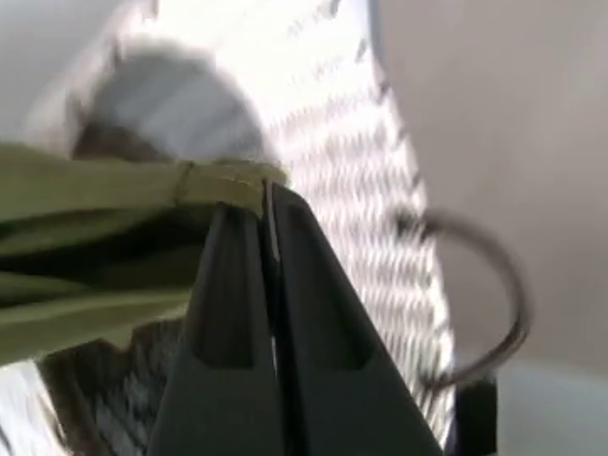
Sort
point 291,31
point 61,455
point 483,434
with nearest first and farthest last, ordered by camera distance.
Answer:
point 61,455 → point 291,31 → point 483,434

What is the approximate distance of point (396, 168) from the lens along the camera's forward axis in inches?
16.78

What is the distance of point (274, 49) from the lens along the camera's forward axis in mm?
423

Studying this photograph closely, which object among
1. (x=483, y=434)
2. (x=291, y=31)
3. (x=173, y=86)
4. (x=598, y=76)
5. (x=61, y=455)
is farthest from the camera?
(x=483, y=434)

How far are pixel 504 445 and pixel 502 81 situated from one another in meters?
0.704

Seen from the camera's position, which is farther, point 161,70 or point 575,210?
point 575,210

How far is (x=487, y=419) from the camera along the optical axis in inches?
46.98

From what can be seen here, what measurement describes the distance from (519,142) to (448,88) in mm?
157

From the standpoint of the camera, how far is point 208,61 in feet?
1.492

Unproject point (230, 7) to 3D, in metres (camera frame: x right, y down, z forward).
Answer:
(-0.053, -0.159, 0.386)

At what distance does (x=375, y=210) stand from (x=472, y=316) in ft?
2.037

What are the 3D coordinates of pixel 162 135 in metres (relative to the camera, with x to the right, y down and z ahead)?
(-0.153, -0.100, 0.576)

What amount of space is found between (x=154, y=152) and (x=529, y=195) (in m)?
0.620

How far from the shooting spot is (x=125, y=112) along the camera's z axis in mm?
548

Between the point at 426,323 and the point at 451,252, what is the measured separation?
23.55 inches

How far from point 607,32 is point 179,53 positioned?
689 mm

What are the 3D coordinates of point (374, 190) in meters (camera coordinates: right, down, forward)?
(0.054, -0.031, 0.448)

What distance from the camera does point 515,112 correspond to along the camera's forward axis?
0.940m

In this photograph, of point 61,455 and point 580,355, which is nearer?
point 61,455

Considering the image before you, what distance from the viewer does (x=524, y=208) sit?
94.2cm

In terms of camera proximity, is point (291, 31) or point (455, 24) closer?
point (291, 31)

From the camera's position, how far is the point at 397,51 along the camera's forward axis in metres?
1.063

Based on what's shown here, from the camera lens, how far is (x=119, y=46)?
257 millimetres
